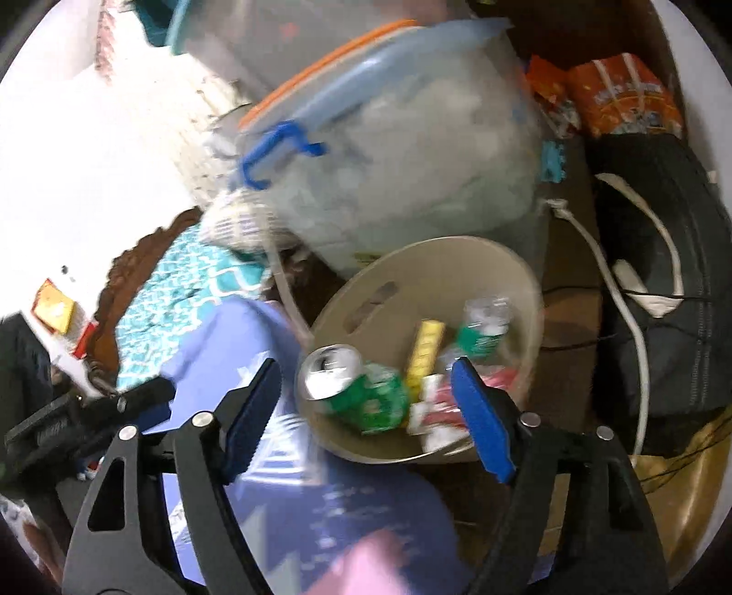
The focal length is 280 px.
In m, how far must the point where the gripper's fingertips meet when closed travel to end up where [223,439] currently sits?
0.076

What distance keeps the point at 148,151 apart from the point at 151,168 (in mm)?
180

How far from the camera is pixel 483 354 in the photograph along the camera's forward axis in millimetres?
252

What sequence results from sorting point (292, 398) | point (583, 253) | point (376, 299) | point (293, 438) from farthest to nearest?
point (583, 253), point (376, 299), point (292, 398), point (293, 438)

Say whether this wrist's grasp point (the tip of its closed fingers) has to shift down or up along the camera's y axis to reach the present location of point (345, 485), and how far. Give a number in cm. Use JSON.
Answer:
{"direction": "down", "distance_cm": 8.3}

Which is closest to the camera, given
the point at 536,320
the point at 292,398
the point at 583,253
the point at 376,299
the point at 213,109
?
the point at 536,320

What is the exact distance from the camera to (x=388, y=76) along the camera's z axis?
18.1 cm

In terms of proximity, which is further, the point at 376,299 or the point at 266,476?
the point at 376,299

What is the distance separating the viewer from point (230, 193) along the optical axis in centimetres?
57.6

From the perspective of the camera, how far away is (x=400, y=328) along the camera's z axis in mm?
342

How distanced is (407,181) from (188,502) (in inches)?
11.89

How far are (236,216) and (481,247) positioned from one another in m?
0.513

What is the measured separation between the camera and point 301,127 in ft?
0.773

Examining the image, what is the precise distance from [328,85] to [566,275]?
0.430 meters

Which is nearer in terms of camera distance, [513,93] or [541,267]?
[513,93]

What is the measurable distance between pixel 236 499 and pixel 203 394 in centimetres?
21.9

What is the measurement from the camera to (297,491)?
153mm

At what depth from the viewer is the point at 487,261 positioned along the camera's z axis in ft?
0.797

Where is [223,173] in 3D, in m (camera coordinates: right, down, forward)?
(-0.976, -0.832, 1.632)

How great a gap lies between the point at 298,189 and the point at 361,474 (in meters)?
0.354

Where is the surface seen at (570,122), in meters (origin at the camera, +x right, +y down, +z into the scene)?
(0.607, -0.511, 0.554)

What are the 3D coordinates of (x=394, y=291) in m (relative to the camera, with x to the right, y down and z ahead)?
(0.033, -0.003, 0.329)

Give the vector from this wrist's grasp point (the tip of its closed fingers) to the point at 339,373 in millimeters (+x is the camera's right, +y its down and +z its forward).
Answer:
(-24, 32, 109)

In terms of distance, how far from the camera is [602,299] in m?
0.313

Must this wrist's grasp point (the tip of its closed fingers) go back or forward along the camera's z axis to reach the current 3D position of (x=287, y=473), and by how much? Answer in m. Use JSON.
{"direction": "forward", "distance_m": 0.039}

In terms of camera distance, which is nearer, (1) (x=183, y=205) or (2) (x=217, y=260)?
(2) (x=217, y=260)

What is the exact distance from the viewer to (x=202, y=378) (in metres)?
0.388
